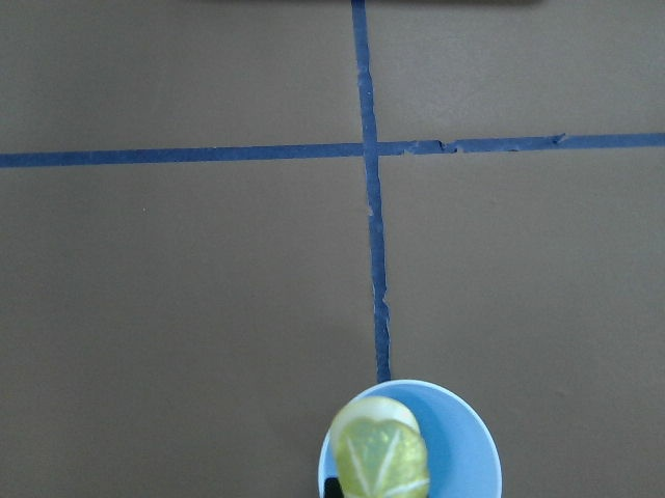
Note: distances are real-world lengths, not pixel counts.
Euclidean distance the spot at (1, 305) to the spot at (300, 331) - 7 inches.
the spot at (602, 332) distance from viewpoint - 12 inches.
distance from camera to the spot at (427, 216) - 12 inches.
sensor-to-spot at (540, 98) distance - 13 inches.
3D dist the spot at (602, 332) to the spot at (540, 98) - 7 inches.
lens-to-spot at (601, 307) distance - 12 inches.
